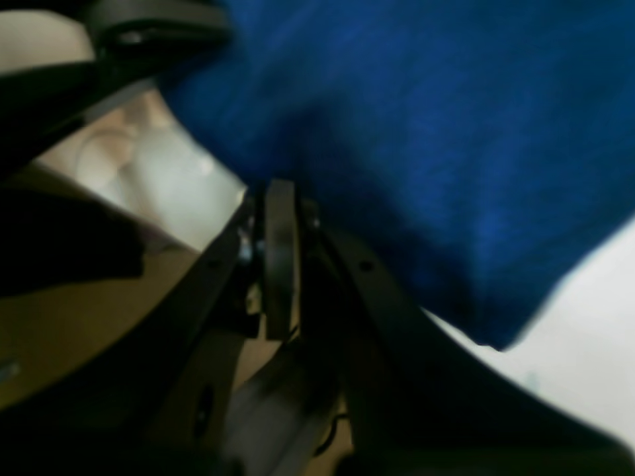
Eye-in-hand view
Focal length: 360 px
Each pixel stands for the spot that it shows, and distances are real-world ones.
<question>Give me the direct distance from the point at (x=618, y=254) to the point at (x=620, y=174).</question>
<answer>About 0.035 m apart.</answer>
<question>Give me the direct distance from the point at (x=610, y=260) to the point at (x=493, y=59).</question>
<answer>About 0.093 m apart.</answer>
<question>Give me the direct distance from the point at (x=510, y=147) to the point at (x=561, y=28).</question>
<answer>About 0.048 m apart.</answer>
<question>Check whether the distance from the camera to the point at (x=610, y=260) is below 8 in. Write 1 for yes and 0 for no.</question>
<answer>1</answer>
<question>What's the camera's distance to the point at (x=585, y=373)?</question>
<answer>Around 0.165 m.</answer>
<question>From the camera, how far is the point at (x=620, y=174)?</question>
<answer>Somewhere near 0.140 m.</answer>
